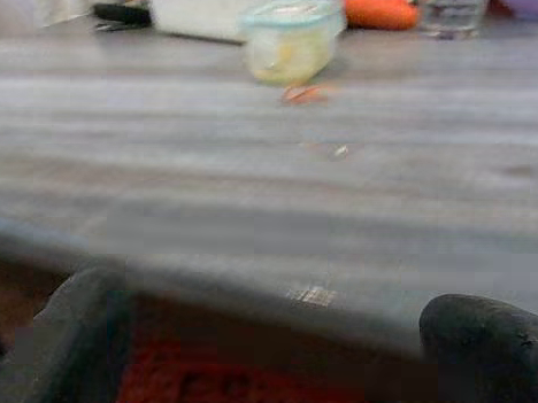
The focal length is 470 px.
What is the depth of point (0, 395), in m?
0.061
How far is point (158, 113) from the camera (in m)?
0.344
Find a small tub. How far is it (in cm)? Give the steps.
Position in the image: (291, 36)
Edge pixels: (245, 46), (337, 36)
Apparent size = sqrt((337 - 245)**2 + (46 - 36)**2) = 93 px
Actual size ~ 7.3 cm
Distance from the camera = focal length * actual size / apparent size = 470 * 7.3 / 93 = 36.9 cm
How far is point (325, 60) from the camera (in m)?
0.375
